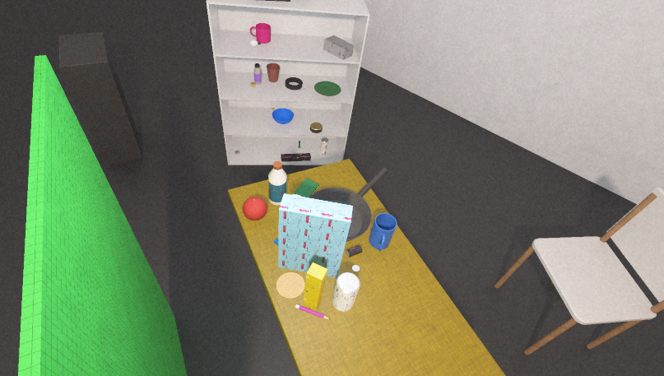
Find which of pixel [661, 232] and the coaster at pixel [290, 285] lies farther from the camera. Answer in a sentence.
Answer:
I think pixel [661, 232].
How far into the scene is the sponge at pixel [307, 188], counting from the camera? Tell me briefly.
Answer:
Depth: 135.0 centimeters.
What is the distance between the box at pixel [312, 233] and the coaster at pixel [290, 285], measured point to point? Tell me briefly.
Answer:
Roughly 22.1 centimeters in a straight line.
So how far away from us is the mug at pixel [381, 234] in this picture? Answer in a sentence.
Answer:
The depth is 117.6 centimeters.
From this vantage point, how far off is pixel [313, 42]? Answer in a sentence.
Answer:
It's about 219.7 centimeters away.
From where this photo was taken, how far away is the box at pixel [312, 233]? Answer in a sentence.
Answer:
It's roughly 98.9 centimeters from the lens.
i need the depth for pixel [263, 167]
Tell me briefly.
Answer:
Estimated at 259.0 centimeters.
